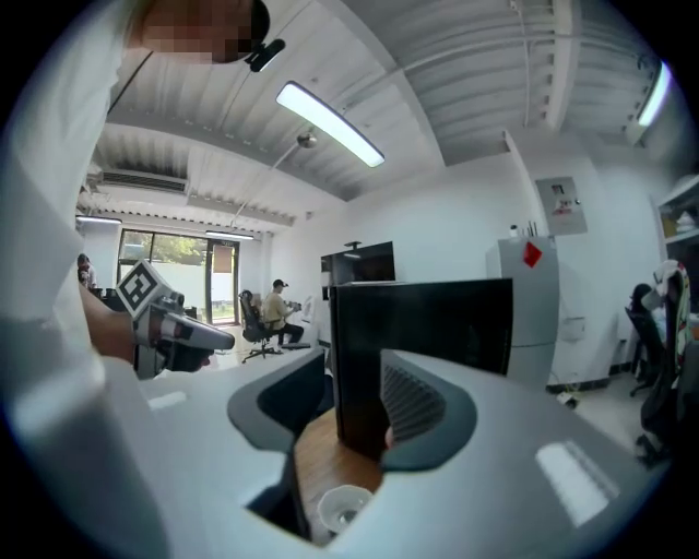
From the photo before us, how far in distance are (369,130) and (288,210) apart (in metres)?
2.327

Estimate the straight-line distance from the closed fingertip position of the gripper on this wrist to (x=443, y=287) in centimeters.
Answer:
20.6

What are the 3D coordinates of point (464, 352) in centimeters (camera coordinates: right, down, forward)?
(17.7, 12.5, 21.3)

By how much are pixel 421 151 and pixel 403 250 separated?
4.252 ft

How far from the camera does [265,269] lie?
4281 mm

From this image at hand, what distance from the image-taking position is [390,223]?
2194mm

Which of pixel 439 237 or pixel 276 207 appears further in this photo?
pixel 276 207

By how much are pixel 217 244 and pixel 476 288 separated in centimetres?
526.6

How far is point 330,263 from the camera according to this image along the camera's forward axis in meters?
2.343

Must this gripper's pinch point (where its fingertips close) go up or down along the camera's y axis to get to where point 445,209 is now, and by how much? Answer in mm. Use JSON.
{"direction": "up", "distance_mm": 814}

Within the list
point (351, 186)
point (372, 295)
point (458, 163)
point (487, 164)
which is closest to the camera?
point (372, 295)

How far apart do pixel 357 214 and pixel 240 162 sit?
73.87 inches

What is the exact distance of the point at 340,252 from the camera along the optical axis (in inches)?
88.22

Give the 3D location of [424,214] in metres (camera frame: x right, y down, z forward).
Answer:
(0.905, -0.731, 1.901)

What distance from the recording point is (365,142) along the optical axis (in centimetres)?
125.0

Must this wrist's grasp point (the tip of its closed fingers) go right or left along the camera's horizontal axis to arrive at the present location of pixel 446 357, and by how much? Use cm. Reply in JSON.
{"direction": "right", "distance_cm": 16.1}

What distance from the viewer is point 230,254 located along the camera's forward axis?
396.3 cm

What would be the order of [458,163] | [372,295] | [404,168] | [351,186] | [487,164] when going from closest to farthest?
[372,295] → [487,164] → [458,163] → [404,168] → [351,186]

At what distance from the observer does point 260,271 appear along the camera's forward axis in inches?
173.17

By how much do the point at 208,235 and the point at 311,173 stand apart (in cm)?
340.9

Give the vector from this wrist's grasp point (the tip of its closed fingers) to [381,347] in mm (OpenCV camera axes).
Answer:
(65, 96, 197)

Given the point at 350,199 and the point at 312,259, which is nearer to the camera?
the point at 350,199

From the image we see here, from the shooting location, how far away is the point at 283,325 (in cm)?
250.4

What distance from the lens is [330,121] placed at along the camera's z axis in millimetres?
1015

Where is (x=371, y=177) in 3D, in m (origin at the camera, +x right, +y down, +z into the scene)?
(0.303, -1.479, 2.325)

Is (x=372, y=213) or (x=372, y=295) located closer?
(x=372, y=295)

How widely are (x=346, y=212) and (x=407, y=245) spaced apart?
4.142ft
